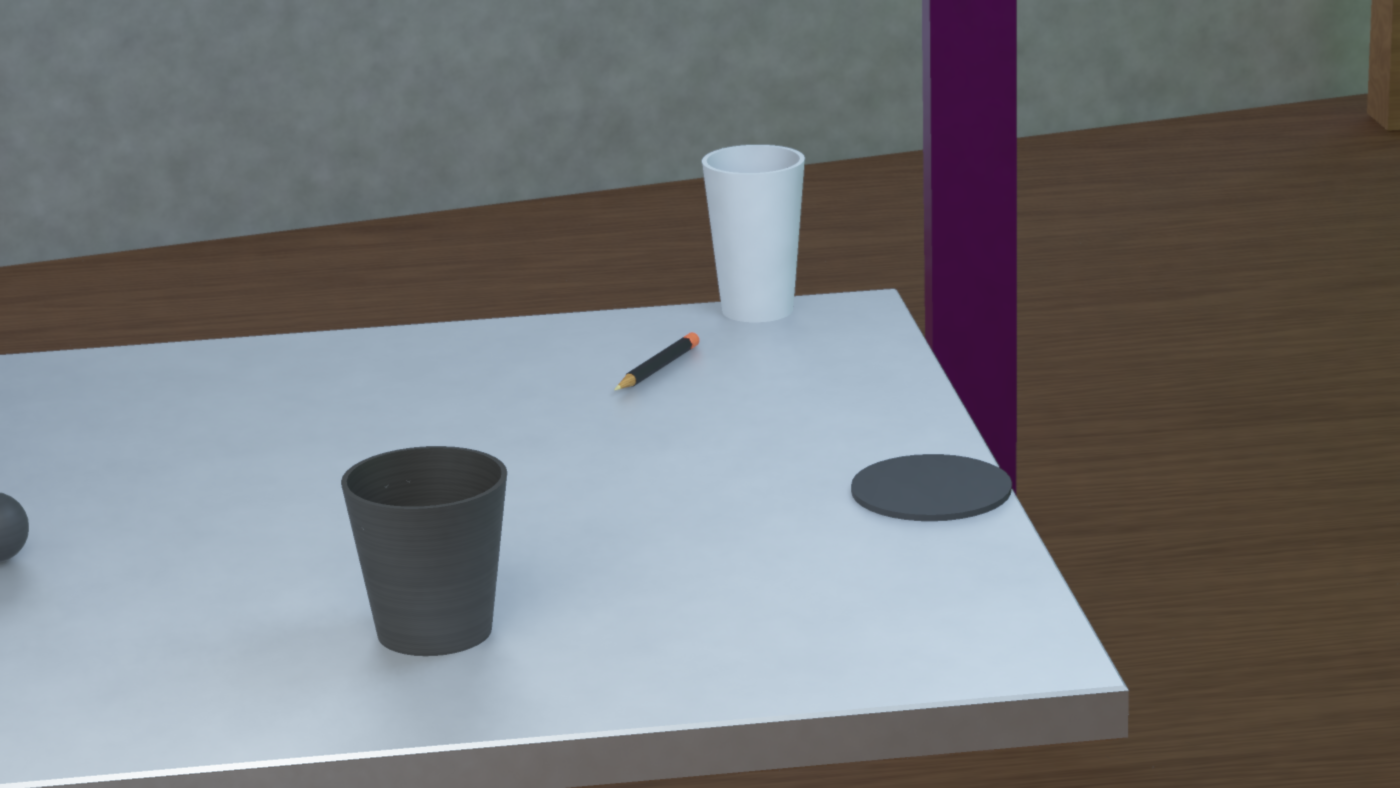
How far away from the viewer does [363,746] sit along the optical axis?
5.292ft

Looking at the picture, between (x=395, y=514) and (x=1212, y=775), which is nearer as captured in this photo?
(x=395, y=514)

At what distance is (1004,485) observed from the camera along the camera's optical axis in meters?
1.887

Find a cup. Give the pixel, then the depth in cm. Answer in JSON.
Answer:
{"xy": [755, 228], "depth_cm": 214.4}

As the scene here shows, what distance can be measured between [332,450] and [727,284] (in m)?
0.321

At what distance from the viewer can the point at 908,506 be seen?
1862 millimetres

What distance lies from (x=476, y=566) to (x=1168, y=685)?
173.8 cm

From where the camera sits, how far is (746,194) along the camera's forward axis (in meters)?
2.134

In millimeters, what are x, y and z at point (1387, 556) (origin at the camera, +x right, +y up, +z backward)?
(748, -177, -3597)

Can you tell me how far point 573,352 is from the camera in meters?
2.131

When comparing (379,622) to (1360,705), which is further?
(1360,705)

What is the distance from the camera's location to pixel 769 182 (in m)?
2.131

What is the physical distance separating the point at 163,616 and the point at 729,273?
0.541 m

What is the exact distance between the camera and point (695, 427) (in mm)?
1999

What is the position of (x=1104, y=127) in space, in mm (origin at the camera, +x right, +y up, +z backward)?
(634, 417, -5180)

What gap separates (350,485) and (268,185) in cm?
313.4

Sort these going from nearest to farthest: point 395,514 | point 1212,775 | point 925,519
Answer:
1. point 395,514
2. point 925,519
3. point 1212,775

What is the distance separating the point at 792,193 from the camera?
2146 millimetres
